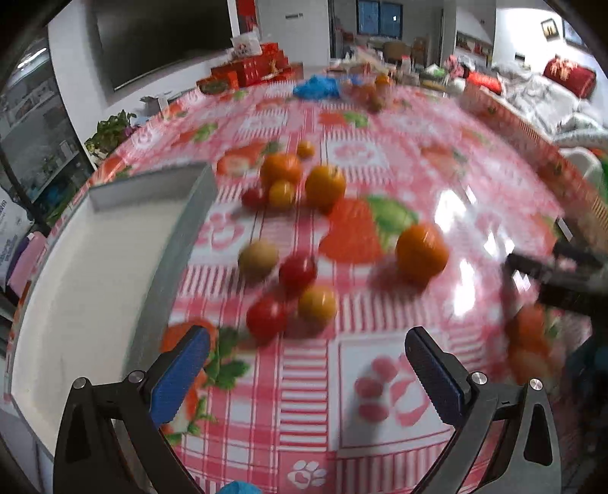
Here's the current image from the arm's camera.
For a two-finger grasp, how wide is the smaller orange located at x=281, y=192, in meters? Answer in a sentence.

Side to side, the width of the smaller orange located at x=281, y=192 is about 0.022 metres.

When you look at this picture and think about how far things are from the camera, which would you say is nearer, the smaller orange located at x=281, y=192 or the cherry tomato located at x=298, y=269? Answer in a sentence.

Weighing the smaller orange located at x=281, y=192 against the cherry tomato located at x=298, y=269 for camera distance, the nearer is the cherry tomato.

